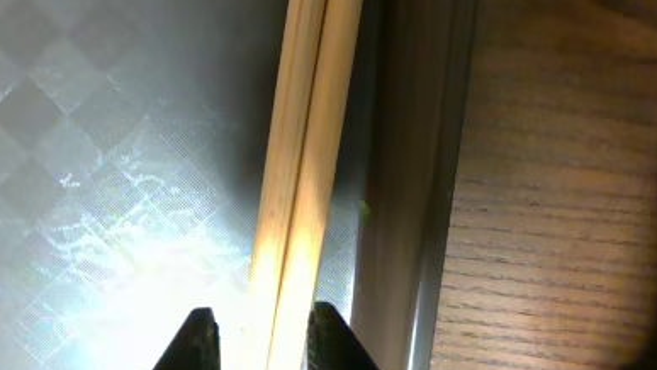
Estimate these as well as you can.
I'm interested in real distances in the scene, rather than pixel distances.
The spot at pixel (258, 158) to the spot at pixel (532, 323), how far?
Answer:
around 73 millimeters
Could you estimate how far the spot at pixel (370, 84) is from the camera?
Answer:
around 117 millimeters
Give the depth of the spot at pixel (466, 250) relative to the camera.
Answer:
around 129 millimeters
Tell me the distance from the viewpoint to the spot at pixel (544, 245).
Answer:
around 129 millimeters
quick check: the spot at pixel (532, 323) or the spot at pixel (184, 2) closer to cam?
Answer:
the spot at pixel (184, 2)
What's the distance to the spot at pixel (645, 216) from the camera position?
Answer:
around 128 millimeters
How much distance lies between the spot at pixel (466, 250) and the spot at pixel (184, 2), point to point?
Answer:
around 82 millimeters
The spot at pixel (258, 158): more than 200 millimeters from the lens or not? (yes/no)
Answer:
no
